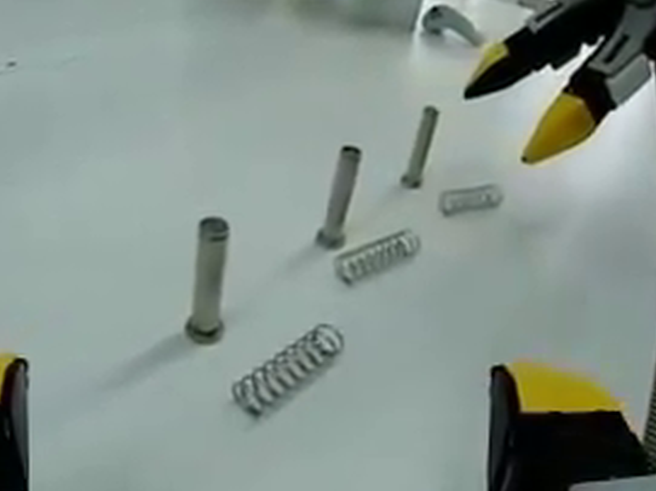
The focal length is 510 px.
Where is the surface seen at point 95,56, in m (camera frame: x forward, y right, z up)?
(0.484, -0.251, 0.197)

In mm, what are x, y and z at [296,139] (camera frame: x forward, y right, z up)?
(396, -25, 83)

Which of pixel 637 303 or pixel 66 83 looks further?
pixel 66 83

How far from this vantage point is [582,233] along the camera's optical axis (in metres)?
0.35

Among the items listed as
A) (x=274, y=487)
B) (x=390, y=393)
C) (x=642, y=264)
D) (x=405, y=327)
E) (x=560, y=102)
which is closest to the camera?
(x=274, y=487)

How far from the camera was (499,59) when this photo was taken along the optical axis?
1.048ft

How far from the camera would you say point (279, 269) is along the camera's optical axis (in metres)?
0.27

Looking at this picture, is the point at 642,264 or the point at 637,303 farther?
the point at 642,264

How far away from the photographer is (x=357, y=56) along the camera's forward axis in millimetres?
642

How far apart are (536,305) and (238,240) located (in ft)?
0.56

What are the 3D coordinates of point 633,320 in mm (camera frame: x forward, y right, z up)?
(272, 185, -55)

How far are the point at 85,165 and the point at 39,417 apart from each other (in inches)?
7.62

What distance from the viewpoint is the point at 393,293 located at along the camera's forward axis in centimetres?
26.6

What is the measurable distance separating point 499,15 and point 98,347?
4.546 feet

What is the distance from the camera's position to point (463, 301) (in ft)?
0.88

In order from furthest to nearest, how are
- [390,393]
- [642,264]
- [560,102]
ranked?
[642,264] → [560,102] → [390,393]

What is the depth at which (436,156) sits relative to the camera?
416mm

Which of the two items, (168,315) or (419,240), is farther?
(419,240)

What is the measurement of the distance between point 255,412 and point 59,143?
0.815 ft

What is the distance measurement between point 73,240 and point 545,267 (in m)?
0.28

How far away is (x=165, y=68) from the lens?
483 millimetres

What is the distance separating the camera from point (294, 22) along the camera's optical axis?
2.461 feet

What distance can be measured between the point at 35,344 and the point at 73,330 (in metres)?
0.02
